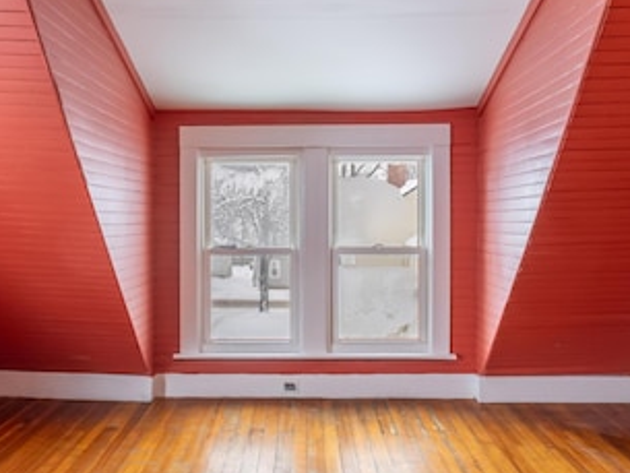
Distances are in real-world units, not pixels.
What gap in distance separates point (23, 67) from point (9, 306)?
1.92 m

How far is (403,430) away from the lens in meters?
4.16

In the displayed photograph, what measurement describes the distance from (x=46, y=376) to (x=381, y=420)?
7.92 ft

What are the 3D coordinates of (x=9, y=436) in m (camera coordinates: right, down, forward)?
(-1.82, 1.20, 4.04)

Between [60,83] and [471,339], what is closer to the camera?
[60,83]

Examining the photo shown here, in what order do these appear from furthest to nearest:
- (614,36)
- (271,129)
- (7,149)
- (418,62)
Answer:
(271,129)
(418,62)
(7,149)
(614,36)

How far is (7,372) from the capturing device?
4903 mm

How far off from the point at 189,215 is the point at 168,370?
3.70ft

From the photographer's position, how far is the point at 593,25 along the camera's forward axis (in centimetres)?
281

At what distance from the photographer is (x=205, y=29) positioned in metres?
3.61

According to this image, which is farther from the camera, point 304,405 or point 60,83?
point 304,405

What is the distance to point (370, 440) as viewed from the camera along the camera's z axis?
3.97m

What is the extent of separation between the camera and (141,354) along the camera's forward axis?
4.59m

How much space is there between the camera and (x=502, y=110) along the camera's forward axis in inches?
164

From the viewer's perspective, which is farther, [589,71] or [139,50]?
[139,50]

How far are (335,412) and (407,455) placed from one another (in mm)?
902

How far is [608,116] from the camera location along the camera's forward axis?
10.2ft

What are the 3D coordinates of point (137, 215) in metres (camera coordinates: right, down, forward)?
(-1.16, -0.13, 4.43)

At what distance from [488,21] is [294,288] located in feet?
7.50

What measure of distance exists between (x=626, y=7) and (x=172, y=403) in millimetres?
3674

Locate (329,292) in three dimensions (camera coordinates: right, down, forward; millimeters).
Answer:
(106, 406, 4876)

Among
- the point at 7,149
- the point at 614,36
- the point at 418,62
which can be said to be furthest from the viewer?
the point at 418,62

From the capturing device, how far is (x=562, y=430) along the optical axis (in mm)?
4170
